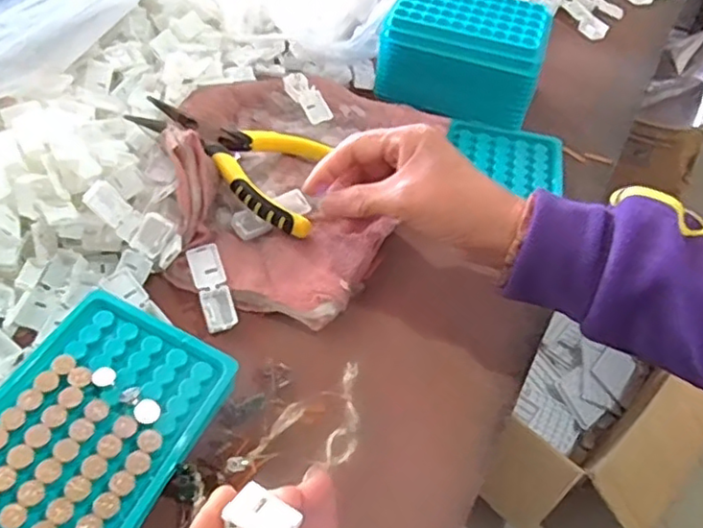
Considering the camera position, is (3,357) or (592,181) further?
(592,181)

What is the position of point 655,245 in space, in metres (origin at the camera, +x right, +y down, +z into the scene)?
(0.156, -0.010, 0.332)

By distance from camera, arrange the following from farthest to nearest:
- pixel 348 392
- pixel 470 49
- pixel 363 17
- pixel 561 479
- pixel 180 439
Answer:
pixel 561 479 → pixel 363 17 → pixel 470 49 → pixel 348 392 → pixel 180 439

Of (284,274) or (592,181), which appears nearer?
(284,274)

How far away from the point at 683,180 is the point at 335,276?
1.171 metres

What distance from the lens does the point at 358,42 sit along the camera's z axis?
544mm

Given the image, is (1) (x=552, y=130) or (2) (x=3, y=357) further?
(1) (x=552, y=130)

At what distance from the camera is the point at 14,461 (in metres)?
0.293

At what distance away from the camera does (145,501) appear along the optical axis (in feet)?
0.987

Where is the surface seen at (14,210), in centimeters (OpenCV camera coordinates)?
(-20.9, -3.3, 38.9)

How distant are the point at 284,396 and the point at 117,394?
92 millimetres

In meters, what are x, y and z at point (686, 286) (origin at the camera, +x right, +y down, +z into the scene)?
(0.168, 0.011, 0.325)

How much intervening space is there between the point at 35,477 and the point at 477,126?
42.0 cm

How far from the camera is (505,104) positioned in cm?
53.4

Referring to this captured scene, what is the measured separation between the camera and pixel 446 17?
0.523 meters

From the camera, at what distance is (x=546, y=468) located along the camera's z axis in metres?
0.980

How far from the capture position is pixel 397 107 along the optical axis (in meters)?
0.538

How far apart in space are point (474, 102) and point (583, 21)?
0.758 ft

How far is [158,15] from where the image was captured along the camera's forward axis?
1.846ft

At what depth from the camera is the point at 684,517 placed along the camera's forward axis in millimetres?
1115

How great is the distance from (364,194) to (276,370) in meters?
0.116

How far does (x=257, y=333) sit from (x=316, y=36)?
11.60 inches

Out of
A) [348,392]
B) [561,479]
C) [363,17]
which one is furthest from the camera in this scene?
[561,479]
